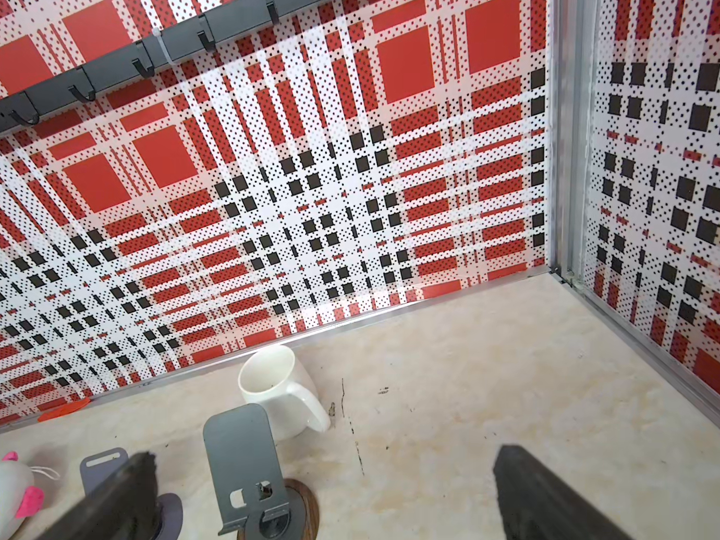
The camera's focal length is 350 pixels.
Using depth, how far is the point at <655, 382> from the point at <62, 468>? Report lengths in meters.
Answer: Close to 0.822 meters.
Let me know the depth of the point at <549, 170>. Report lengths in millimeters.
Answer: It's about 574 millimeters away.
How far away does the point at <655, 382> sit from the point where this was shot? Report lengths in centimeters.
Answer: That's 40.8 centimeters.
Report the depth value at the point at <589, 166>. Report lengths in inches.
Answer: It's 21.2 inches away.
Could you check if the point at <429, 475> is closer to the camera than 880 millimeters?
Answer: Yes
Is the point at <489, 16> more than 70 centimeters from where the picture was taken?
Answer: No
